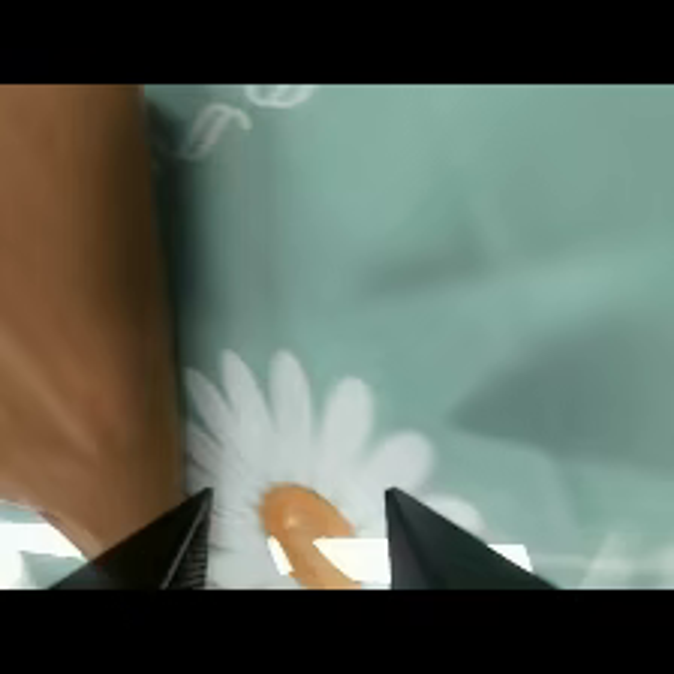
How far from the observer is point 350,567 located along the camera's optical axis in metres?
0.222

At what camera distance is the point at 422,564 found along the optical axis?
159 millimetres

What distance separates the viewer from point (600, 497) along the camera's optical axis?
0.157 metres

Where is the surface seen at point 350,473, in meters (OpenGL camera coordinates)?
(0.017, -0.030, -0.206)

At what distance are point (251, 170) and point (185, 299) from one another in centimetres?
5.4

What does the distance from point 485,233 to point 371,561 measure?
11.1cm

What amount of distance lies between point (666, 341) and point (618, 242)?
0.071 feet

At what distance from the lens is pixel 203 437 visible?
9.66 inches

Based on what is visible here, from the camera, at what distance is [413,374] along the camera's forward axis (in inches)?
6.97

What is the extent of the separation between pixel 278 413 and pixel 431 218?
0.085 m

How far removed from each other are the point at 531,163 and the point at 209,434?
144mm

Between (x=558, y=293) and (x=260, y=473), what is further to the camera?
(x=260, y=473)

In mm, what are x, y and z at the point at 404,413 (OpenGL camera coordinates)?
(30, -10, -184)

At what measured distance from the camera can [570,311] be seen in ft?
0.475

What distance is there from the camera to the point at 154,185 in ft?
0.686

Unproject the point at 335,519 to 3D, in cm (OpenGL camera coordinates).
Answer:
(1.4, -4.6, -21.8)

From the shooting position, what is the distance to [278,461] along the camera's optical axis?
0.737ft

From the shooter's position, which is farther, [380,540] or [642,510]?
[380,540]

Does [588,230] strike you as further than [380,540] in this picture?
No

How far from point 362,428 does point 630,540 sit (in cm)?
7.2

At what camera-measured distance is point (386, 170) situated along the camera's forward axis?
15.8 cm
